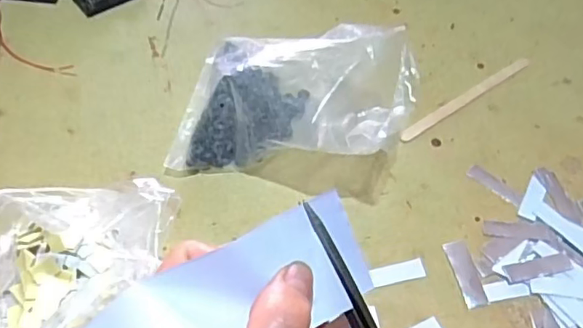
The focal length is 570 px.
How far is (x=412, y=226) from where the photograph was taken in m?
0.40

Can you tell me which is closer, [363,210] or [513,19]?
[363,210]

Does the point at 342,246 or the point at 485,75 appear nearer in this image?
the point at 342,246

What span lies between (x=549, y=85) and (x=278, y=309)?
1.252ft

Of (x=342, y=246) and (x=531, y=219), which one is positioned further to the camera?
(x=531, y=219)

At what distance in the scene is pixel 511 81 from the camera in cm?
48.4

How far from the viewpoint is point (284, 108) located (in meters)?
0.38

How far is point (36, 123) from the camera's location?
0.43m

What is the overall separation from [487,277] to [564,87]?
0.21 m

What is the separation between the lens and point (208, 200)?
0.40m

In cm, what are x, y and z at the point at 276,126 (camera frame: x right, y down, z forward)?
(-1.0, -2.5, 37.4)

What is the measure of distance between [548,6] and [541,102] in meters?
0.14

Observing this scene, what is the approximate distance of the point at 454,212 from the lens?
1.327 ft

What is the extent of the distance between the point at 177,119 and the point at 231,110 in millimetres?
62

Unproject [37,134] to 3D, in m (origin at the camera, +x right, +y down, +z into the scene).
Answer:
(-0.189, -0.022, 0.421)

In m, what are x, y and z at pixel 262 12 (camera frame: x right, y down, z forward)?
(-0.027, -0.140, 0.524)

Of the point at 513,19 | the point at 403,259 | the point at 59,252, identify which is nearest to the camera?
the point at 59,252

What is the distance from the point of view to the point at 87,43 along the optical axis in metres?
0.48

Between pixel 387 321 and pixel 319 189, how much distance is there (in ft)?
0.35

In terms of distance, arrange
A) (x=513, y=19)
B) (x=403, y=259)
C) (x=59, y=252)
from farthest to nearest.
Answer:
(x=513, y=19) → (x=403, y=259) → (x=59, y=252)

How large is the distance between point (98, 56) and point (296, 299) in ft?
1.12

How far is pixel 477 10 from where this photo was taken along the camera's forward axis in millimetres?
543

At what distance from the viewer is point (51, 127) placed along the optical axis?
426 millimetres
